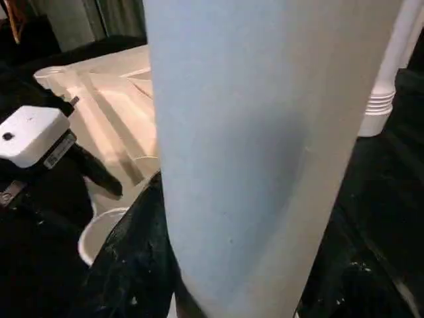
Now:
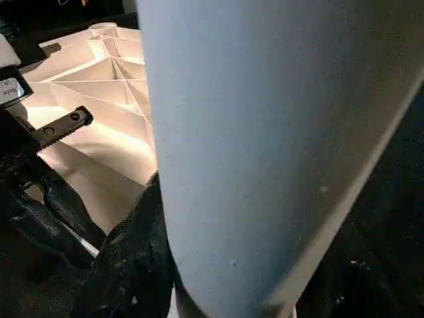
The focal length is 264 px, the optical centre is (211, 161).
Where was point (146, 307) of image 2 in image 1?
on the gripper
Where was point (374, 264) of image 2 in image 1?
on the gripper
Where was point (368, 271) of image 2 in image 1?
on the gripper
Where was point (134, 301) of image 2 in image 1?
on the gripper
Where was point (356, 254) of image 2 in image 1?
on the gripper
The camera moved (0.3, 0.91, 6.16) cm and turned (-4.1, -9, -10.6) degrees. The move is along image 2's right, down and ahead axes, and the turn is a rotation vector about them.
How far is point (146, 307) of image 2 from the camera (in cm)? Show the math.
In image 1: it moves with the camera, so can't triangulate
Estimated depth ≈ 6.1 cm
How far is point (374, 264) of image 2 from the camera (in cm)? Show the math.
In image 1: it moves with the camera, so can't triangulate
Estimated depth ≈ 6.2 cm
